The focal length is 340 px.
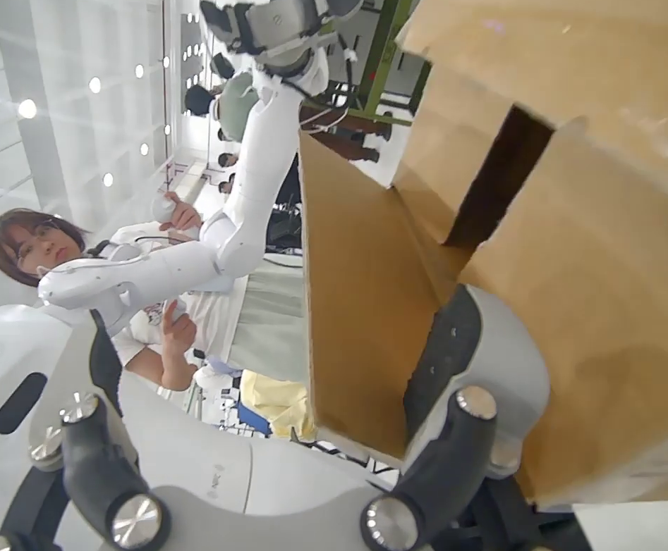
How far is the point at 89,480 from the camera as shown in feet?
0.173

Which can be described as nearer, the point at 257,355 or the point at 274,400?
the point at 257,355

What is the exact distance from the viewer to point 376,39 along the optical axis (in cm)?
157.5

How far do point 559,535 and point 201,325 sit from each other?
33.00 inches

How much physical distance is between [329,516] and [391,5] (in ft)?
6.123

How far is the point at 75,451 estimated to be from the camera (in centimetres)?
5.8

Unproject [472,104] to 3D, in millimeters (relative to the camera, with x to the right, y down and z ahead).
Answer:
(99, -125, 263)

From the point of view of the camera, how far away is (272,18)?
329 mm

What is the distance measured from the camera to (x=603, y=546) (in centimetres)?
25.9

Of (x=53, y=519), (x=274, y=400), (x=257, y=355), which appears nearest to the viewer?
(x=53, y=519)

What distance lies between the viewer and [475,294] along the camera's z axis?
3.90 inches

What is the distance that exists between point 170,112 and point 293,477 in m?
6.997

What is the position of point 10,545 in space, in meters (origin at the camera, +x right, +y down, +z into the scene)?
(-0.061, 0.052, 0.049)

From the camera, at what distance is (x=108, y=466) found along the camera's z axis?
0.184ft

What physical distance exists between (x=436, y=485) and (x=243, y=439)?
0.431 m

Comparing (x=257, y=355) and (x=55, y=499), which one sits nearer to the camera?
(x=55, y=499)

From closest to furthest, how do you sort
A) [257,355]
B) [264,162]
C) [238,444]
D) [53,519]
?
[53,519], [238,444], [264,162], [257,355]

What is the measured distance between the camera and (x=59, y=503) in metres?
0.061

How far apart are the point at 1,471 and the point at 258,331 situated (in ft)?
1.984

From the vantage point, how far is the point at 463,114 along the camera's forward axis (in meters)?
0.269

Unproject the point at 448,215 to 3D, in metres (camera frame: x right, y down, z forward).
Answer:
(0.086, -0.047, 0.281)

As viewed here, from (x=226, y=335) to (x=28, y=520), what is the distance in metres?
0.805
